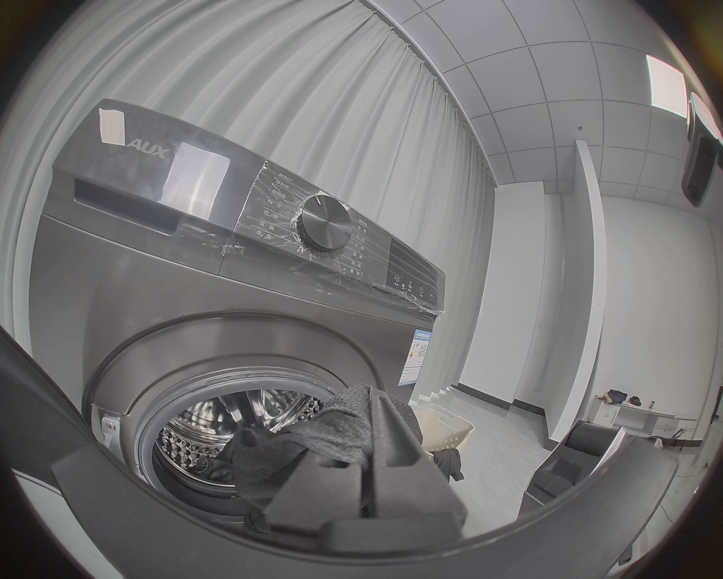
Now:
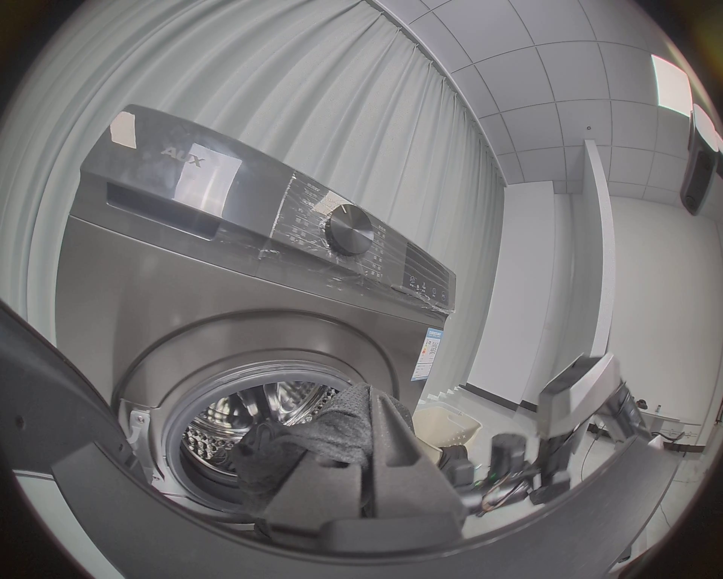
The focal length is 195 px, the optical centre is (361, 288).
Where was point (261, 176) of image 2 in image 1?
[227, 167]
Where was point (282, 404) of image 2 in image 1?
[267, 409]
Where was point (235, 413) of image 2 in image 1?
[219, 419]
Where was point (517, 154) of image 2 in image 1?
[507, 154]
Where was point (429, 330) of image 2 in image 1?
[417, 332]
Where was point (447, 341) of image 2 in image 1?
[437, 342]
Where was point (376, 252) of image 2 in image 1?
[356, 248]
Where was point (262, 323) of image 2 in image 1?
[229, 327]
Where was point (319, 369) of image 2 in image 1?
[295, 376]
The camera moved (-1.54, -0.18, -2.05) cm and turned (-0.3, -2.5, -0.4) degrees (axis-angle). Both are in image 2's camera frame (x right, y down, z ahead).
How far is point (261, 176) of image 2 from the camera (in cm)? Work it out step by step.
In image 1: (227, 167)
Lens distortion: too large to triangulate
Depth ≈ 16.2 cm
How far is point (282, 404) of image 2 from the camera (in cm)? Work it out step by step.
In image 1: (267, 409)
Lens distortion: too large to triangulate
Depth ≈ 50.9 cm
